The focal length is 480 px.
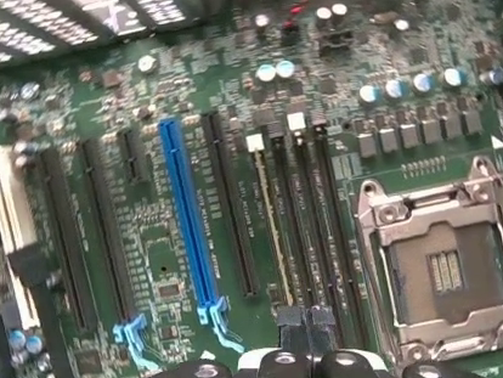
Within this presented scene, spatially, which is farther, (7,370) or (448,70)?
(7,370)

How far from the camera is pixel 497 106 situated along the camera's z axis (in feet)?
0.745

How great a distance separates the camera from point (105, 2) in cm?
18.1

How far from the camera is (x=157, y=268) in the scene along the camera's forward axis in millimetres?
242

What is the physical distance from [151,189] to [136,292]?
5.2cm

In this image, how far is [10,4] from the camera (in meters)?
0.163

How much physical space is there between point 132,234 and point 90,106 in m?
0.067

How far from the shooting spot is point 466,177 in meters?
0.230

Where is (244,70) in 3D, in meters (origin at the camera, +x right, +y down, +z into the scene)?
(-0.003, -0.058, 0.232)

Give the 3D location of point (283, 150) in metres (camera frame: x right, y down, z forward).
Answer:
(0.016, -0.018, 0.230)

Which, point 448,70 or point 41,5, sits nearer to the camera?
point 41,5

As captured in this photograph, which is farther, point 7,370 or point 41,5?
point 7,370

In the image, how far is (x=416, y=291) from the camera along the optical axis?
234 mm

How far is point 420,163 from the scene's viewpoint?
231mm

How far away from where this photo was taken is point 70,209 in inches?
9.43

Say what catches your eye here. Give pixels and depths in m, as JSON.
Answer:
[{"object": "empty CPU socket", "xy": [446, 268], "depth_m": 0.233}]

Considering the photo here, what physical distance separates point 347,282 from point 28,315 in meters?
0.152

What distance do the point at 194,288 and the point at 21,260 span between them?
0.261 feet
